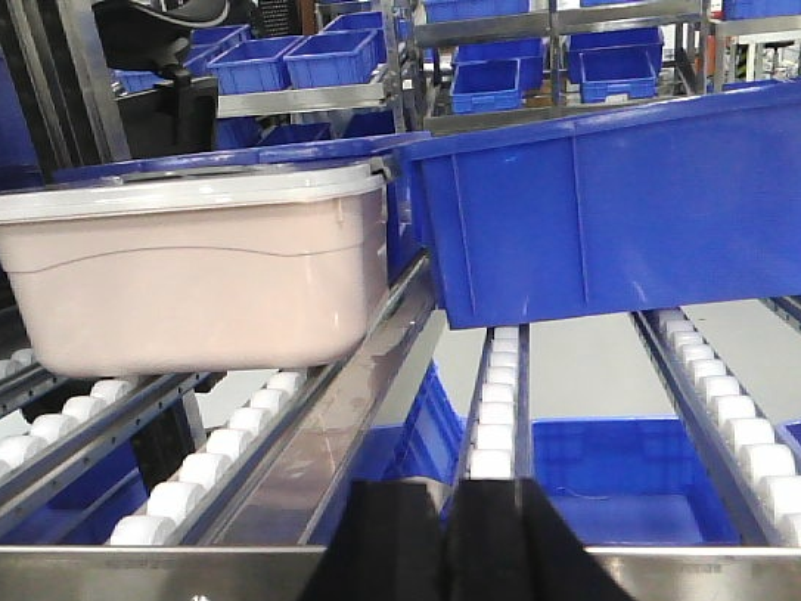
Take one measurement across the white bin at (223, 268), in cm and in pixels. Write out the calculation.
Real size: about 28.8 cm
Edge pixels: (9, 279), (383, 260)
Apparent size = sqrt((383 - 9)^2 + (279 - 260)^2) = 374 px
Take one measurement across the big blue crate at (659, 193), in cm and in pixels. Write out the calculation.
Real size: about 16.7 cm
Edge pixels: (651, 105), (671, 307)
Apparent size = sqrt((671 - 651)^2 + (307 - 105)^2) = 203 px
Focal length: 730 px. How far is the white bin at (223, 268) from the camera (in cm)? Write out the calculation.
Distance from the camera = focal length * real size / apparent size = 730 * 28.8 / 374 = 56.2 cm
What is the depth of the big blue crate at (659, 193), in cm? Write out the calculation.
Distance from the camera = focal length * real size / apparent size = 730 * 16.7 / 203 = 60.1 cm
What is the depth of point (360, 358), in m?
0.534
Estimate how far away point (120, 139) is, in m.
0.942
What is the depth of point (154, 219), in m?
0.525
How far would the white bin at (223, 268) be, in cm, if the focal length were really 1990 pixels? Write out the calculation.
Distance from the camera = focal length * real size / apparent size = 1990 * 28.8 / 374 = 153.2 cm
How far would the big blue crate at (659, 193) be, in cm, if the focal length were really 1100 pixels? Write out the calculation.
Distance from the camera = focal length * real size / apparent size = 1100 * 16.7 / 203 = 90.5 cm
